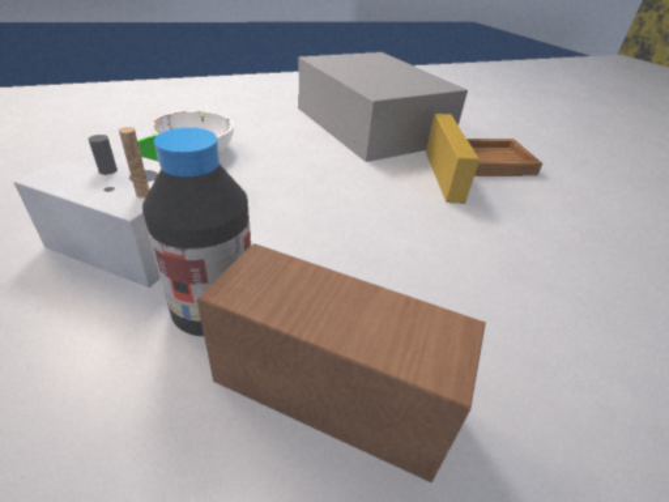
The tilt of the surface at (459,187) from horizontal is 90 deg.
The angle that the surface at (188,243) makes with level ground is 90 deg.
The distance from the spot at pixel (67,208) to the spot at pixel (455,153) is 12.7 inches.
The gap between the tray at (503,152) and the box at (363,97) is 0.4 inches.
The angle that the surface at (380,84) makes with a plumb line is 90 deg.
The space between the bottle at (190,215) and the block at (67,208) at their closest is 0.8 inches.
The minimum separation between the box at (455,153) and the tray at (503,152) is 0.7 inches.
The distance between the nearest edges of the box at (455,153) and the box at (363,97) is 0.2 inches.
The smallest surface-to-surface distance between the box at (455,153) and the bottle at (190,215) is 8.7 inches.
